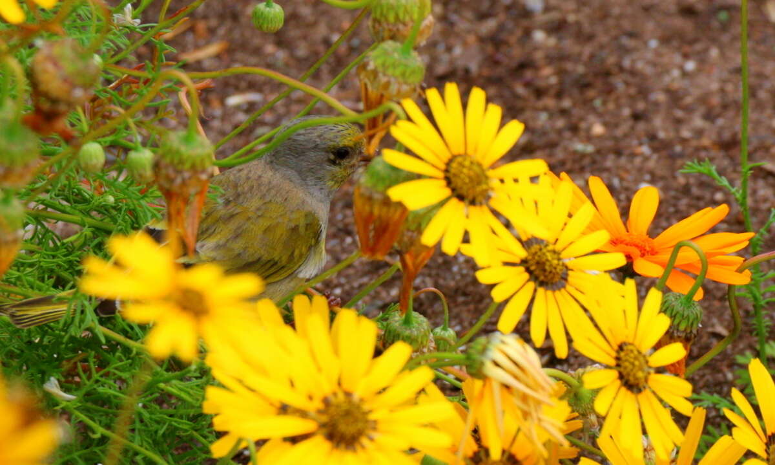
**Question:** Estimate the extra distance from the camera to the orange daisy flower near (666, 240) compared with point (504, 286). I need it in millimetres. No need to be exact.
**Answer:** roughly 67 mm

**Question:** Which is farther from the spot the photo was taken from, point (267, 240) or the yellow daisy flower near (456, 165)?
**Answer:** point (267, 240)

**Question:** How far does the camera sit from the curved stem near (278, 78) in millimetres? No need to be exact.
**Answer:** roughly 331 mm

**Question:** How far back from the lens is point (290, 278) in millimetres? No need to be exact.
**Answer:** roughly 531 mm

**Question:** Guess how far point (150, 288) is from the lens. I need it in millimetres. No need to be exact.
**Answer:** roughly 285 mm

